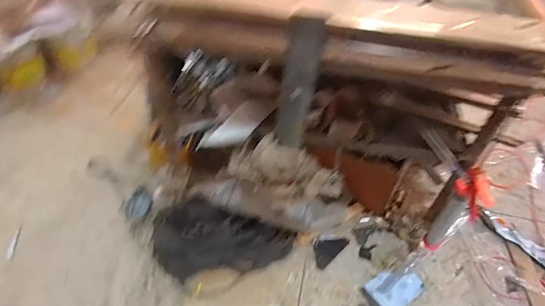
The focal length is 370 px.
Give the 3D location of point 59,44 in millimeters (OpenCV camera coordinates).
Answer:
(-1238, -623, 2229)

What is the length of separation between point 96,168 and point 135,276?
0.63 m

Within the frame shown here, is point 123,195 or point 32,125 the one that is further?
point 32,125

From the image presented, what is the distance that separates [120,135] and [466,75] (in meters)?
1.63

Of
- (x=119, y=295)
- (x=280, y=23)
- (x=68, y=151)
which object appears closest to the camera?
(x=280, y=23)

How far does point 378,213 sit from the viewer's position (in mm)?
1770

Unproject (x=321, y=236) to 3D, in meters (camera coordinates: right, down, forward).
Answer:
(0.223, 0.383, 1.675)

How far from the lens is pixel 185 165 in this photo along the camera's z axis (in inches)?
63.35

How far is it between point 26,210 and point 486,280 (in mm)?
1997

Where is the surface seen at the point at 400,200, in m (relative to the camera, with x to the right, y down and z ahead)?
(0.623, 0.236, 1.798)

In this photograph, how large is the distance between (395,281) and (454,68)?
0.90 metres

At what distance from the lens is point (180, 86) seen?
1489mm

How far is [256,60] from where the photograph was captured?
1.37m

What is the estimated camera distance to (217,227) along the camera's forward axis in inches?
62.83

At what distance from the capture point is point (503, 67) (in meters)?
0.92

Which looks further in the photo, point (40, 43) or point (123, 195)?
point (40, 43)

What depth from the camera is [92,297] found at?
55.14 inches

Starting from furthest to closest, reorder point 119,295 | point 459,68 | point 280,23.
1. point 119,295
2. point 459,68
3. point 280,23

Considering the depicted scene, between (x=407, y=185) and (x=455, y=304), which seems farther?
(x=407, y=185)

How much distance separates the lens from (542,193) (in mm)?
1996

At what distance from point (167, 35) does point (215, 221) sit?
2.767 feet

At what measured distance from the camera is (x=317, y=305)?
4.555 feet

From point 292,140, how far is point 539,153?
6.380 feet
